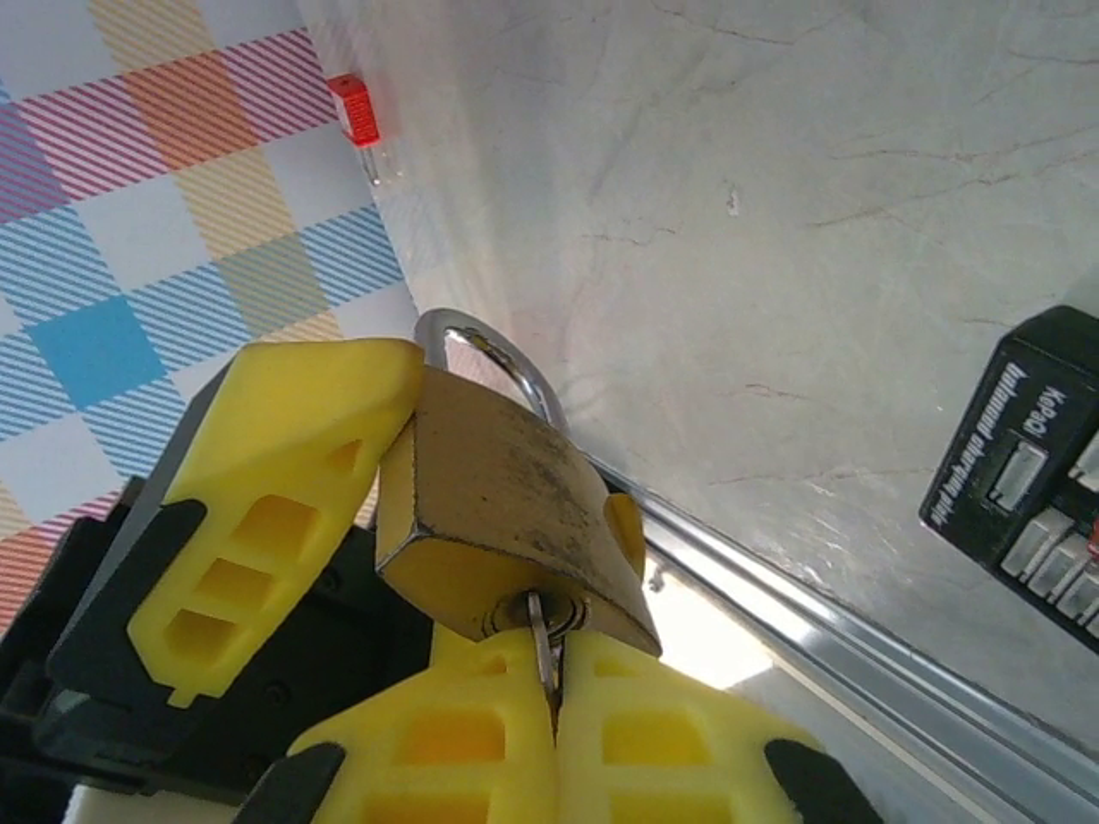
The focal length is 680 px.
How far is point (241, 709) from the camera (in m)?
0.13
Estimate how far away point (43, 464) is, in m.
0.65
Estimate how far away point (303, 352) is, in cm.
11.1
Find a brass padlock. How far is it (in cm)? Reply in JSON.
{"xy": [498, 510], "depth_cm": 9.1}
